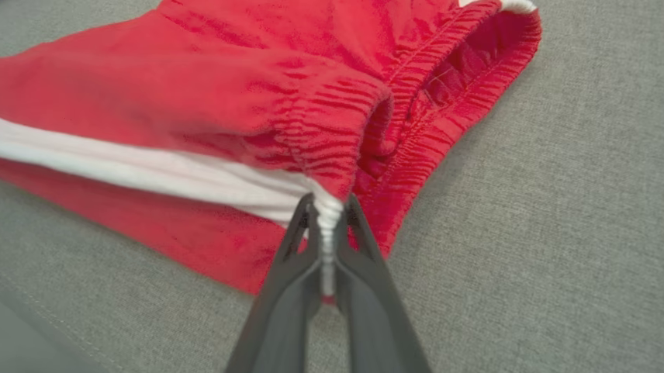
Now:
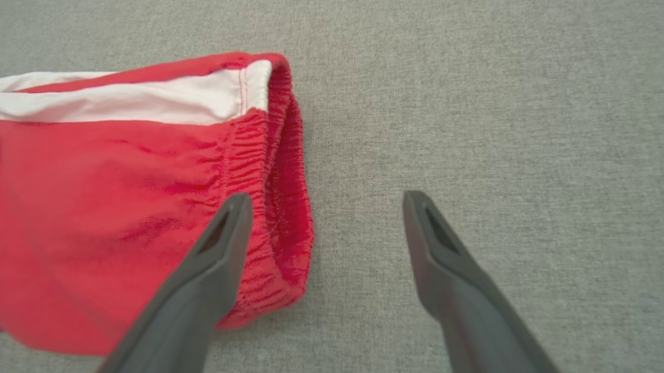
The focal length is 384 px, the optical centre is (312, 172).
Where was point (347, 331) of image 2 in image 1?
[423, 319]
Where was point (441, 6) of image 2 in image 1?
[633, 31]
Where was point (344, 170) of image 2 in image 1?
[470, 167]
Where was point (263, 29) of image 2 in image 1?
hidden
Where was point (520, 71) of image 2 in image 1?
out of view
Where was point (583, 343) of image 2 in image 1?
out of view
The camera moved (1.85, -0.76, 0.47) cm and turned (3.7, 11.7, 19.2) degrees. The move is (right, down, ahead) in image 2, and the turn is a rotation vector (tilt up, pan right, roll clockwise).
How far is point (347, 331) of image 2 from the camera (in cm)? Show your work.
Same point in image 1: (423, 319)
Lens distortion: small
Without the rotation = (423, 319) rotated by (-3.7, -11.7, -19.2) degrees = (389, 309)
Parallax in x = 389 - 347 = 42 px
Pixels from centre = 389 - 312 = 77 px
Depth = (focal length * move right - pixels from centre * move ahead) / parallax = (384 * 1.85 - 77 * 0.47) / 42 = (710.4 - 36.19) / 42 = 674.21 / 42 = 16.1 cm
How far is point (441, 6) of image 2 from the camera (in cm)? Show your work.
Same point in image 1: (633, 31)
Lens distortion: too large to triangulate
Depth by eye ≈ 22.7 cm
